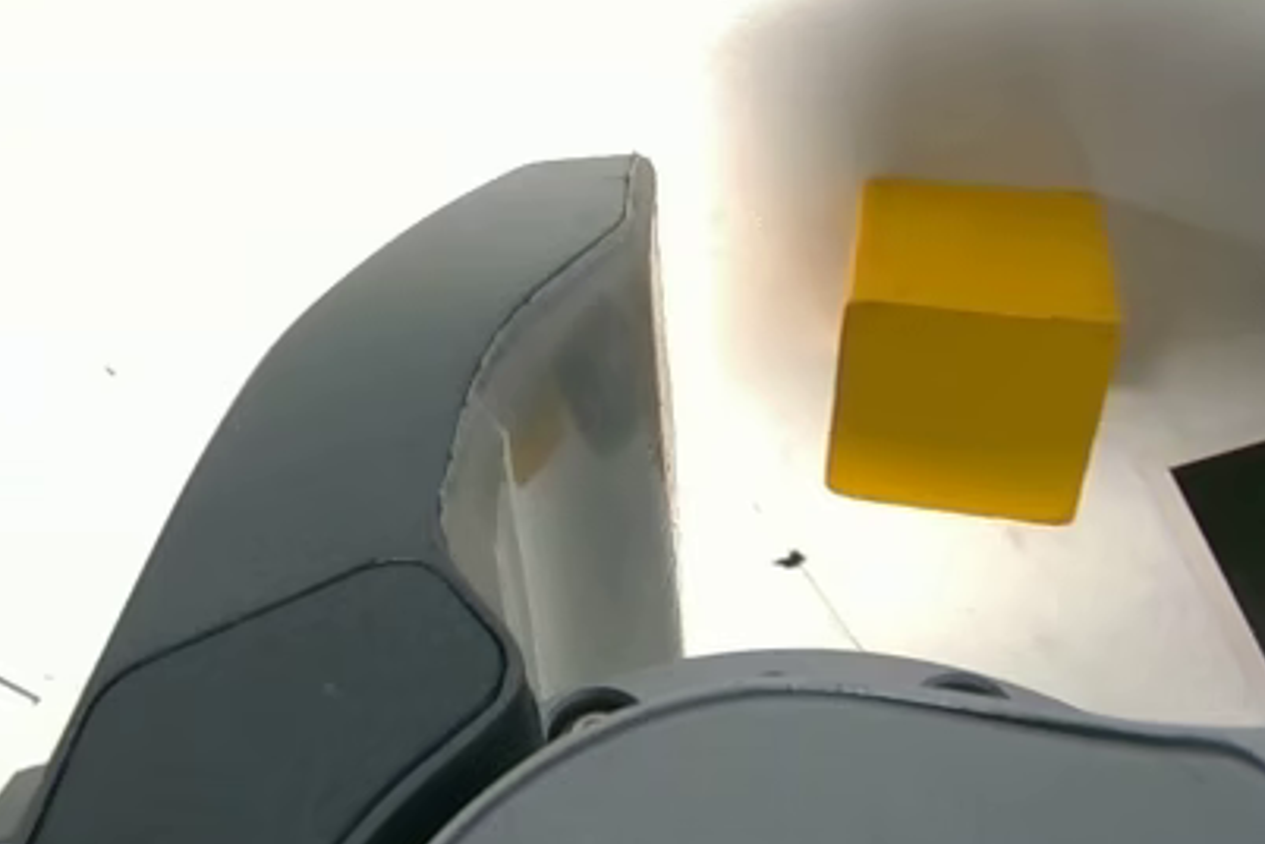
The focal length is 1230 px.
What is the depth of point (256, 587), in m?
0.08
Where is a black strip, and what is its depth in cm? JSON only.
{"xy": [1247, 492], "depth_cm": 23.5}
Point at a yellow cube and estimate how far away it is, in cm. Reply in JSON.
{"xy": [980, 313], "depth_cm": 18.0}
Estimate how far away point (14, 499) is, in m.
0.32
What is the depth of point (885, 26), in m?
0.20
